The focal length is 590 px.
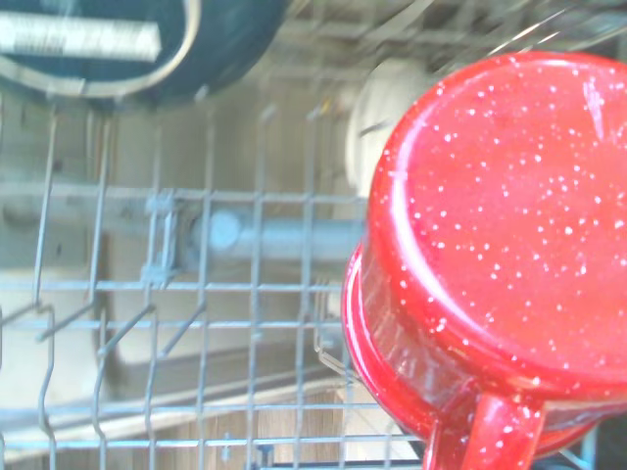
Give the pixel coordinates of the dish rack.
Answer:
(195, 294)

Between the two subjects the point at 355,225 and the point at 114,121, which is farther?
the point at 114,121

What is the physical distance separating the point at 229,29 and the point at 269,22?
0.072ft

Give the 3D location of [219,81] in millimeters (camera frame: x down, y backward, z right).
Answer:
(-90, -338, -59)

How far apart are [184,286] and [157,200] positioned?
56mm

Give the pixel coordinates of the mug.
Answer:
(500, 264)

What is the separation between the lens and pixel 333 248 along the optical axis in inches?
14.86

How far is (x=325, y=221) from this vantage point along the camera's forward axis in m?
0.385

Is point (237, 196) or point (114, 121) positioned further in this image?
point (114, 121)

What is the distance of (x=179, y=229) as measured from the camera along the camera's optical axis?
0.377 metres

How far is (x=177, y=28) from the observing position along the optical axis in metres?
0.290

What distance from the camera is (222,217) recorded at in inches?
14.72

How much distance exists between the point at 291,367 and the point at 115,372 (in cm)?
19.3

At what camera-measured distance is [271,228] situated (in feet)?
1.238

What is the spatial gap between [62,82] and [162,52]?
0.059 meters

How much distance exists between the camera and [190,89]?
0.333 meters

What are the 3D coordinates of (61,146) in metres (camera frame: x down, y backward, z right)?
(-0.080, -0.514, -0.227)

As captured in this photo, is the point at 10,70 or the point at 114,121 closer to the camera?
the point at 10,70

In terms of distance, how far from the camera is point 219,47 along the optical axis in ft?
1.017
